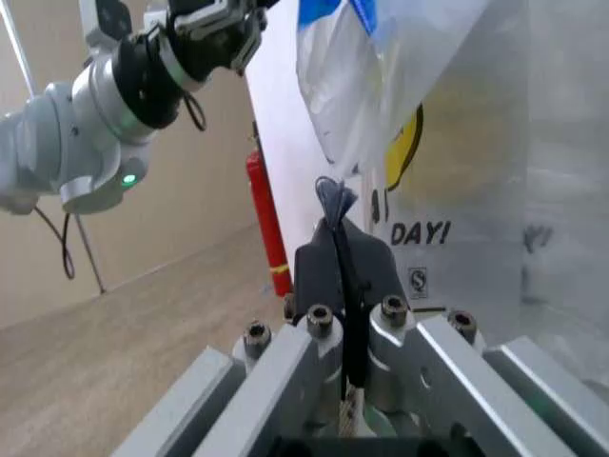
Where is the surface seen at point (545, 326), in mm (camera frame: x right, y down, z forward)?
(243, 71, 302)

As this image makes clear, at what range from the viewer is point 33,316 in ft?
6.76

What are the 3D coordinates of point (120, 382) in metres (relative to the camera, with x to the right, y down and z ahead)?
(-0.615, 0.386, 1.040)

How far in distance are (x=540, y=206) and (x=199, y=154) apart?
2211 millimetres

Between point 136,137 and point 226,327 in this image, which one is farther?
point 226,327

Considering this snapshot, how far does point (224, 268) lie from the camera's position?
1719 millimetres

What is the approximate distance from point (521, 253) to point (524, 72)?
131 millimetres

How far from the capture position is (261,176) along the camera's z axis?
1101 mm

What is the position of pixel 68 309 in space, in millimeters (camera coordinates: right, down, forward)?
(-1537, 390, 2014)

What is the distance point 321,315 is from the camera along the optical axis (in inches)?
3.62

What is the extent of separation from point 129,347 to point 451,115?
4.401 ft

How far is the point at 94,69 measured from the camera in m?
0.30

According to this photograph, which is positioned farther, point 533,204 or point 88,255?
point 88,255

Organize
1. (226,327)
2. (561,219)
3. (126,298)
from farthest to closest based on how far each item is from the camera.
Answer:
(126,298) > (226,327) > (561,219)

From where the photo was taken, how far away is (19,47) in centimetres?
186.6

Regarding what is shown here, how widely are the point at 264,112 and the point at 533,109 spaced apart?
0.77 meters

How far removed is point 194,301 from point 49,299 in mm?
1353

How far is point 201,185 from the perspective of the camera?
88.96 inches

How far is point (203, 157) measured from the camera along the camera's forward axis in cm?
224.8

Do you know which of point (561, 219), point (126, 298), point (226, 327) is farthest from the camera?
point (126, 298)

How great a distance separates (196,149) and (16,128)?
198.9 cm

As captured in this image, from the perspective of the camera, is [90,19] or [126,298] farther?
[126,298]

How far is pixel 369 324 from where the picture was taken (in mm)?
92
